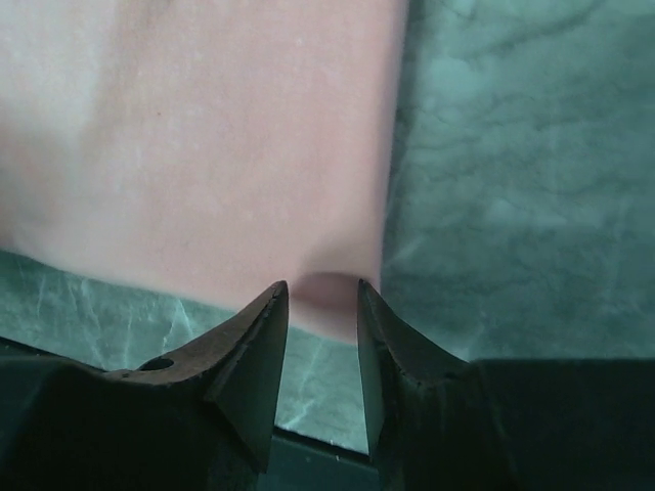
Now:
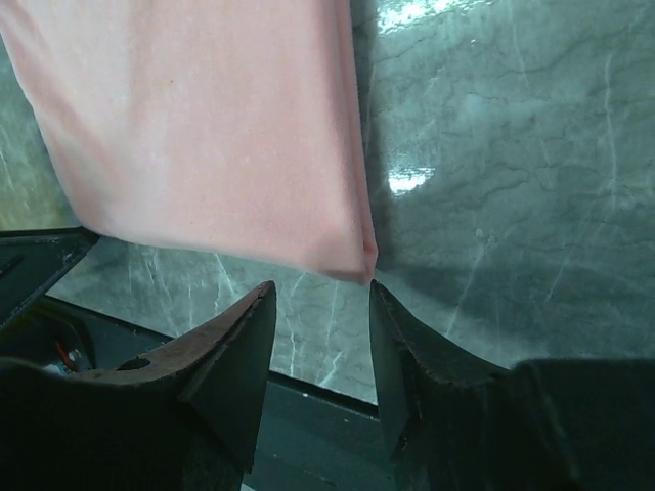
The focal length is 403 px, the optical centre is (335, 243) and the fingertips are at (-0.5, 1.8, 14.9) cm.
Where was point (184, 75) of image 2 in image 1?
[179, 112]
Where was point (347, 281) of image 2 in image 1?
[337, 337]
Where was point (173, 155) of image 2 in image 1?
[147, 192]
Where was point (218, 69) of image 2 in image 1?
[228, 117]
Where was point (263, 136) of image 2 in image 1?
[276, 197]
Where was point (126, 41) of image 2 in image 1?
[102, 57]
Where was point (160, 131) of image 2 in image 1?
[131, 162]
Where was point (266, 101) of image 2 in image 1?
[288, 165]
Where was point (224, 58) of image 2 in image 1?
[239, 109]
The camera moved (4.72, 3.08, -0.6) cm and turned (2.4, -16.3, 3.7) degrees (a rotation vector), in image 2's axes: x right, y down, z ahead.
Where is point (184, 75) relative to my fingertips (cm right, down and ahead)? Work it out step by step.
Match in image 1: (179, 112)
Lens distortion: small
With the camera's turn undone = (179, 112) rotated by (-2.4, 16.3, -3.7) degrees = (295, 144)
Disparity in x = 295 − 184 = 111 px
Pixels from centre = 295 − 335 = -40 px
Depth = (focal length × move right − pixels from centre × move ahead) / disparity = (403 × 4.72 − (-40) × (-0.6)) / 111 = (1902.16 − 24) / 111 = 1878.16 / 111 = 16.9 cm
Right of the camera = (x − centre x) × depth / focal length = (184 − 335) × 16.9 / 403 = -6.3 cm
Down from the camera = (y − centre y) × depth / focal length = (75 − 243) × 16.9 / 403 = -7.0 cm
From the fingertips = (right, down, depth) − fingertips = (-6.3, -7.0, 16.9) − (-0.5, 1.8, 14.9) = (-5.8, -8.8, 2.0) cm
Would the fingertips close on that exact spot? no
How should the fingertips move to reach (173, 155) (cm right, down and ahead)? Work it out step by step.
Match in image 1: (147, 192)
Lens distortion: small
With the camera's turn undone = (147, 192) rotated by (-2.4, 16.3, -3.7) degrees = (272, 220)
Disparity in x = 272 − 173 = 99 px
Pixels from centre = 272 − 335 = -63 px
Depth = (focal length × move right − pixels from centre × move ahead) / disparity = (403 × 4.72 − (-63) × (-0.6)) / 99 = (1902.16 − 37.8) / 99 = 1864.36 / 99 = 18.8 cm
Right of the camera = (x − centre x) × depth / focal length = (173 − 335) × 18.8 / 403 = -7.6 cm
Down from the camera = (y − centre y) × depth / focal length = (155 − 243) × 18.8 / 403 = -4.1 cm
From the fingertips = (right, down, depth) − fingertips = (-7.6, -4.1, 18.8) − (-0.5, 1.8, 14.9) = (-7.1, -5.9, 3.9) cm
Would the fingertips close on that exact spot? no
